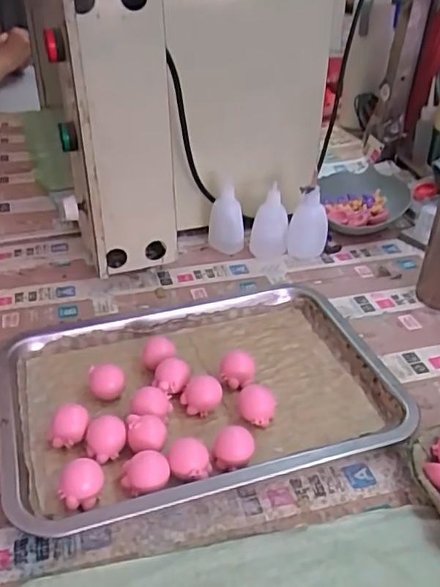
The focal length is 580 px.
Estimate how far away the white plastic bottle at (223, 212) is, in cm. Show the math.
Endpoints: (226, 178), (226, 254)
Physical span ≈ 8.7 cm
Span in pixels = 254 - 178 = 76 px
Distance = focal length × physical span / span in pixels = 580 × 8.7 / 76 = 66.4 cm
